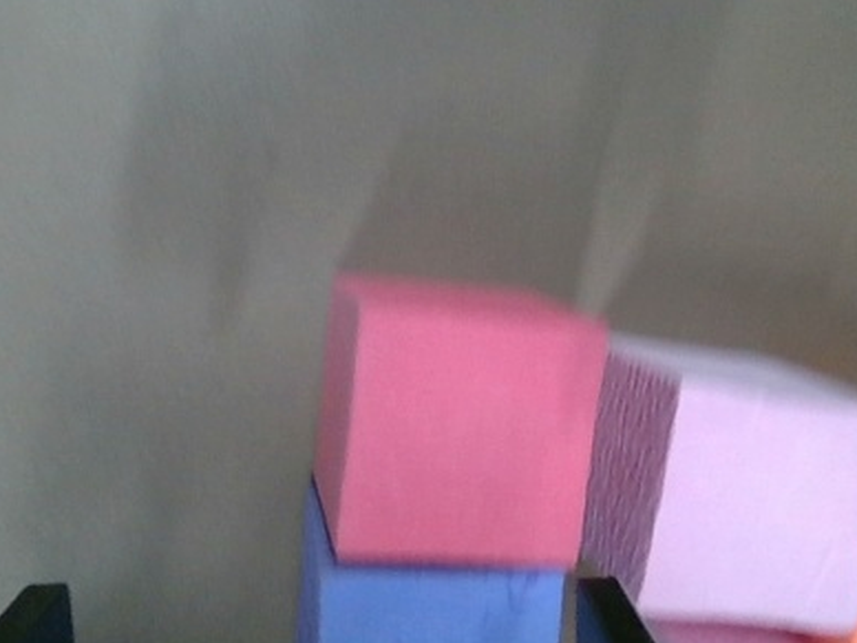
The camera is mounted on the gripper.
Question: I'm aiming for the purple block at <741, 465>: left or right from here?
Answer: right

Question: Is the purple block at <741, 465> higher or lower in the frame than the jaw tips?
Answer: Higher

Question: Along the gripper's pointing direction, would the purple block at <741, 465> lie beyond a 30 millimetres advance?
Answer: Yes

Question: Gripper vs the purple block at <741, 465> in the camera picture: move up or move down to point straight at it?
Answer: up

